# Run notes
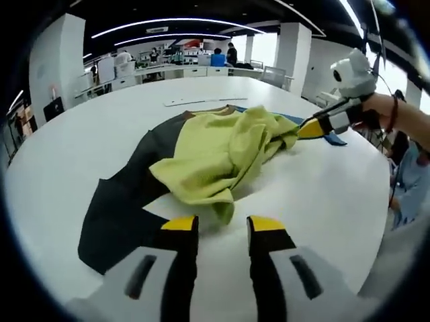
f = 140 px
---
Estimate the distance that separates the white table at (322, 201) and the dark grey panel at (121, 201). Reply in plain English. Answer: The dark grey panel at (121, 201) lies at a distance from the white table at (322, 201) of about 26.2 centimetres.
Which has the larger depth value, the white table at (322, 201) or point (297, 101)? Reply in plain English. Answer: Comparing the white table at (322, 201) with point (297, 101), the object at greater depth is point (297, 101).
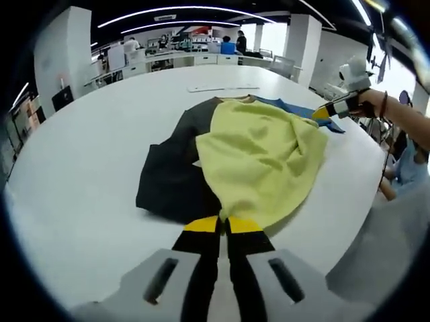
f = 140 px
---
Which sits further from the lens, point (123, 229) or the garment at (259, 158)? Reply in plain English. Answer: Of the garment at (259, 158) and point (123, 229), the one with the larger depth is the garment at (259, 158).
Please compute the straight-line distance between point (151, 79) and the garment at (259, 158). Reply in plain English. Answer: The garment at (259, 158) lies at a distance from point (151, 79) of about 72.9 centimetres.
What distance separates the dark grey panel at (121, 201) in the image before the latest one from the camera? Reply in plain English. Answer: The estimated depth of the dark grey panel at (121, 201) in the image before the latest one from the camera is 13.2 centimetres.
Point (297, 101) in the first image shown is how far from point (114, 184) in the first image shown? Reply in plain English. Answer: The Euclidean distance from point (114, 184) in the first image shown to point (297, 101) in the first image shown measures 74.5 centimetres.
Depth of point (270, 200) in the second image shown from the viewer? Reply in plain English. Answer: Point (270, 200) in the second image shown is at a depth of 16.6 centimetres.
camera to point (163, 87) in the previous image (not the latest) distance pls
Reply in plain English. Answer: Measured from the camera, point (163, 87) in the previous image (not the latest) is 60.5 centimetres away.
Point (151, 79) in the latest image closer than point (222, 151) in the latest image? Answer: no
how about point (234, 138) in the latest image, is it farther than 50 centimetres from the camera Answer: no
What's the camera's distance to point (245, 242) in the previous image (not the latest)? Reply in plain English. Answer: The depth of point (245, 242) in the previous image (not the latest) is 11.7 centimetres.
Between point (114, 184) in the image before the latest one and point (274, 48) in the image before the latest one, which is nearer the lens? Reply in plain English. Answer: Of point (274, 48) in the image before the latest one and point (114, 184) in the image before the latest one, the lower depth value goes to point (114, 184) in the image before the latest one.
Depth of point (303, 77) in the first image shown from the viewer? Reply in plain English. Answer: The depth of point (303, 77) in the first image shown is 340.6 centimetres.
